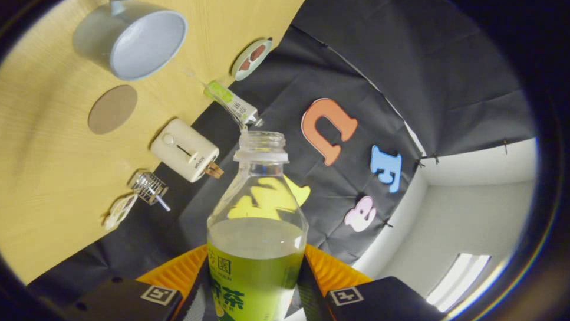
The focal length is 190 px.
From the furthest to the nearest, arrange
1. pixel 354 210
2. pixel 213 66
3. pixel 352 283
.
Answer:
pixel 354 210, pixel 213 66, pixel 352 283

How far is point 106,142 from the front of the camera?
0.25 meters

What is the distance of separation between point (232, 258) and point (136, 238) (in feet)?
3.07

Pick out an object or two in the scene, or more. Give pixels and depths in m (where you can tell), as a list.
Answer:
- white wrapper [119, 211]
- pale grey-blue cup [134, 38]
- wooden table [40, 185]
- cream box-shaped gadget [184, 151]: 0.472 m
- round brown coaster [113, 110]: 0.216 m
- small round dish [252, 59]

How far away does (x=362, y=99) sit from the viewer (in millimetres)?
1062

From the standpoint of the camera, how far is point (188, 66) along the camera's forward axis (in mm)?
343

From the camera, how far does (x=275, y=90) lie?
86.3cm

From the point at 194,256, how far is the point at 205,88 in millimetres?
572

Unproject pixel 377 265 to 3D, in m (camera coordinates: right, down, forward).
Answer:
(0.854, 1.018, 1.253)

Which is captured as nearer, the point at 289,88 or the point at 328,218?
the point at 289,88

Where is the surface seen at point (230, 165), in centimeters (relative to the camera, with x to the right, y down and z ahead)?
(-23.9, 2.5, 81.8)

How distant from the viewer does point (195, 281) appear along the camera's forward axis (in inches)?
3.02

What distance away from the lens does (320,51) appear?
3.076 feet

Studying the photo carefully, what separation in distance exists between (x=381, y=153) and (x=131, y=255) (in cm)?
161.9

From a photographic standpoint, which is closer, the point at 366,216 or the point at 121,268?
the point at 121,268

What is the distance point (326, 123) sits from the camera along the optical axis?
3.228 feet

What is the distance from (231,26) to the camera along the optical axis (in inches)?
12.93

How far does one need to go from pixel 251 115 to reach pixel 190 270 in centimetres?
55.1
